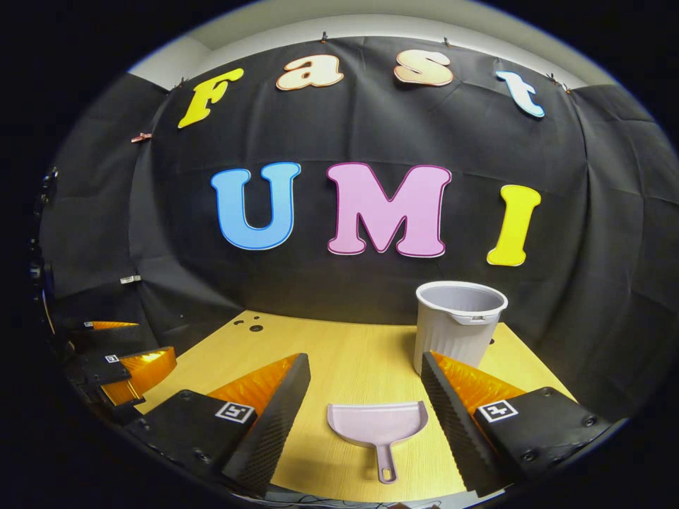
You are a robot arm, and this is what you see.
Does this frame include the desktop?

Yes

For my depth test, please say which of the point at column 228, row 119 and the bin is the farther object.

The point at column 228, row 119

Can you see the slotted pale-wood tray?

No

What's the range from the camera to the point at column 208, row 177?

Approximately 26 inches

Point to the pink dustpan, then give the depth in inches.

column 378, row 430, 12 inches

